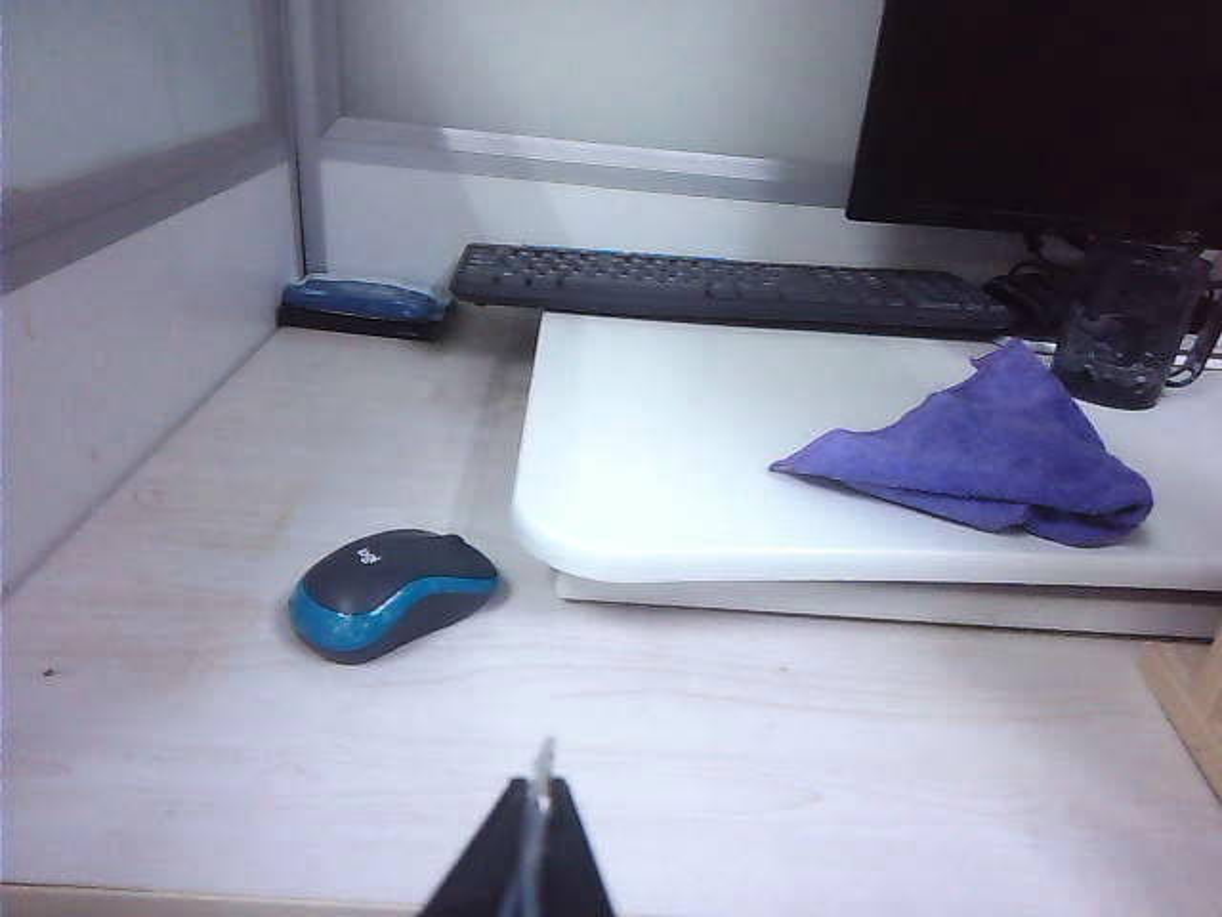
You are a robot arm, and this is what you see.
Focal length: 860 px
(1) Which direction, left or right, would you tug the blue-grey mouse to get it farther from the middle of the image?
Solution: left
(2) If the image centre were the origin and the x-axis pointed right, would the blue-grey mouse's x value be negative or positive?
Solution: negative
